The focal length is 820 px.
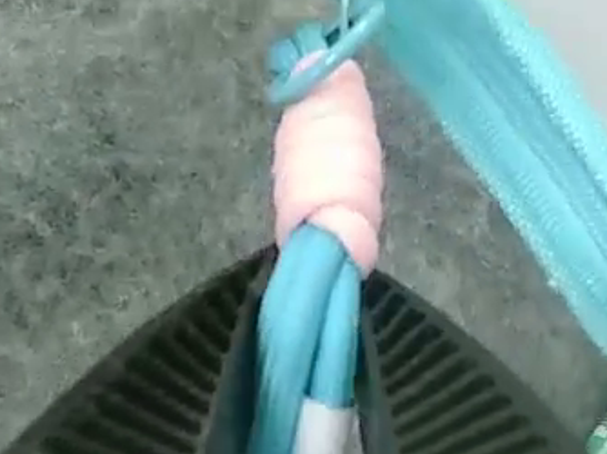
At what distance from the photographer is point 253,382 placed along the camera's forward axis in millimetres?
115

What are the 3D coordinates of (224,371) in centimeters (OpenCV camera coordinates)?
(-1.0, 1.8, 10.5)

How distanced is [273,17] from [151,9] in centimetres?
3.9

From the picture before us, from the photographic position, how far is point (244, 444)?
0.113 meters

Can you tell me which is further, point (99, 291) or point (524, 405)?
point (99, 291)

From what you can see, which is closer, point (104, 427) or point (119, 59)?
point (104, 427)

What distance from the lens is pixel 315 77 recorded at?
0.439 ft

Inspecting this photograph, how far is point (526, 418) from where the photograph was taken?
3.75 inches

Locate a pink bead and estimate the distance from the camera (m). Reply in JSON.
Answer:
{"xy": [333, 153], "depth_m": 0.128}

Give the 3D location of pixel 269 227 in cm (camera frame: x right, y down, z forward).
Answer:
(-1.0, 0.0, 25.3)

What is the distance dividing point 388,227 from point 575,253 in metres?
0.108

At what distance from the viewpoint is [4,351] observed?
23.4 cm

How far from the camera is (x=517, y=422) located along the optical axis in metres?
0.095

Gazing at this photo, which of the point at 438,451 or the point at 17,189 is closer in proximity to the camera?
the point at 438,451

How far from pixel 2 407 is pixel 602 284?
0.160 m

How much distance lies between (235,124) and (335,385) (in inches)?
6.09

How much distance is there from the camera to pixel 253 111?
0.261 meters

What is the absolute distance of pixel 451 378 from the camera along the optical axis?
0.339 ft
